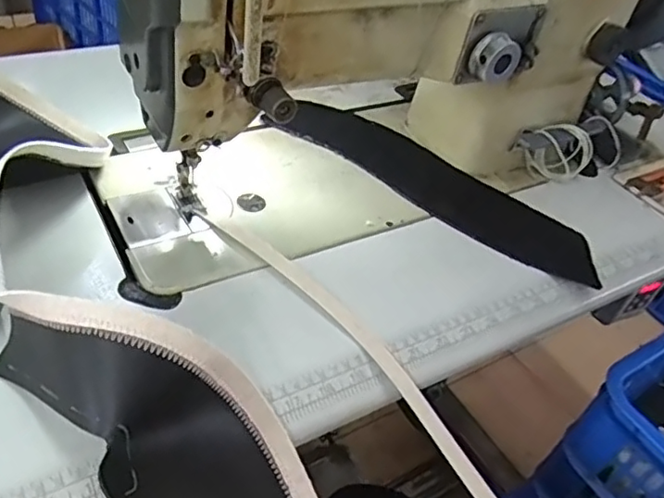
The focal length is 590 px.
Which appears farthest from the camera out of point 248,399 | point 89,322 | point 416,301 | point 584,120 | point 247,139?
point 584,120

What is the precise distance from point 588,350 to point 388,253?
1.07 m

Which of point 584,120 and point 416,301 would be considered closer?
point 416,301

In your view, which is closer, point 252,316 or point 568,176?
point 252,316

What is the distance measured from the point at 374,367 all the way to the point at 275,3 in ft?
0.81

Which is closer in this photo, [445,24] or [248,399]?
[248,399]

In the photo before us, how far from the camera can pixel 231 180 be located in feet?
1.69

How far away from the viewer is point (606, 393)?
62.2 cm

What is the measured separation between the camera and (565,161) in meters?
0.59

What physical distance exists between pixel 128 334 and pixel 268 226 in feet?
0.66

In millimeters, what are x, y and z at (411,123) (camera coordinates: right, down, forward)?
(82, -132, 626)

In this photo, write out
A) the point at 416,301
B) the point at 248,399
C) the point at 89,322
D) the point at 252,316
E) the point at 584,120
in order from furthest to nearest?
the point at 584,120 > the point at 416,301 > the point at 252,316 > the point at 248,399 > the point at 89,322

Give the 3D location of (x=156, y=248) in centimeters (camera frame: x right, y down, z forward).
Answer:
(-13.6, 0.0, 44.7)

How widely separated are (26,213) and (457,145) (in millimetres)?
387

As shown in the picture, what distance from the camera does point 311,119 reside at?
1.979ft

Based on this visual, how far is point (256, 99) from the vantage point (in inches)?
15.50

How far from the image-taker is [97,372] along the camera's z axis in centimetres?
31.5

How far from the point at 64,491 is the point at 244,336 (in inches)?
5.62

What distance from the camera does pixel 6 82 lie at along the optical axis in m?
0.49

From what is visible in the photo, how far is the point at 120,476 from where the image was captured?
0.923 feet

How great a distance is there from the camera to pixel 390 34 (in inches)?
16.92

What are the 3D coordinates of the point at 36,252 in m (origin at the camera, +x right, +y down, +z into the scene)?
(-0.217, 0.002, 0.419)

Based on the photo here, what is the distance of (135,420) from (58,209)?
0.23 m
